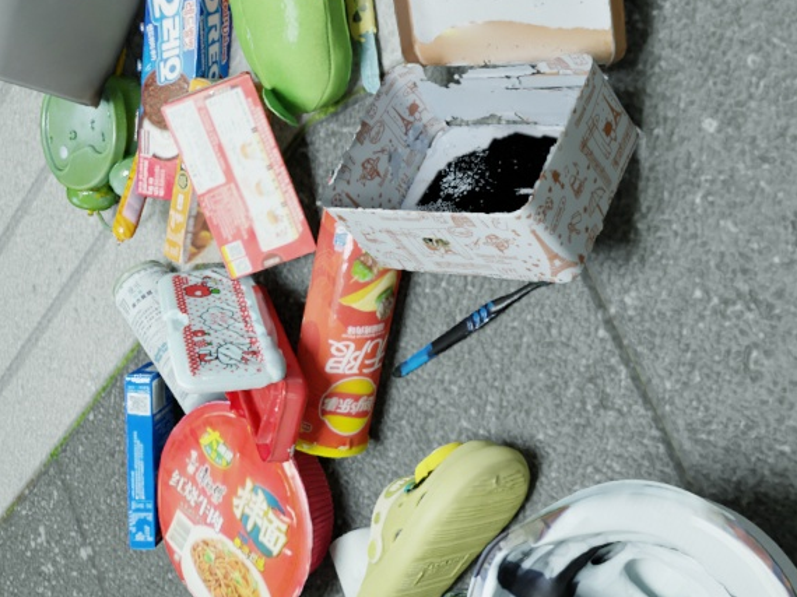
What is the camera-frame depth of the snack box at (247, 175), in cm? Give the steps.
Edge pixels: (205, 87), (272, 266)
True size parallel to the image plane: about 15.2 cm
Apparent size = sqrt((272 - 205)^2 + (266 - 87)^2) = 191 px
Focal length: about 1280 px
Distance = focal length * true size / apparent size = 1280 * 15.2 / 191 = 101.9 cm
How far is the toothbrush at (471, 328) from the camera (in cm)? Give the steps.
Edge pixels: (394, 375), (535, 282)
True size parallel to the image plane: about 12.5 cm
Apparent size = sqrt((535 - 394)^2 + (375 - 282)^2) = 169 px
Distance = focal length * true size / apparent size = 1280 * 12.5 / 169 = 94.7 cm
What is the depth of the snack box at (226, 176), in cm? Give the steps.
Edge pixels: (205, 87), (270, 266)
True size parallel to the image plane: about 15.9 cm
Apparent size = sqrt((270 - 205)^2 + (266 - 87)^2) = 190 px
Distance = focal length * true size / apparent size = 1280 * 15.9 / 190 = 107.1 cm
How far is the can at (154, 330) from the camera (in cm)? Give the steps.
Edge pixels: (137, 264), (194, 409)
True size parallel to the image plane: about 13.9 cm
Apparent size = sqrt((194 - 137)^2 + (409 - 264)^2) = 156 px
Distance = focal length * true size / apparent size = 1280 * 13.9 / 156 = 114.1 cm
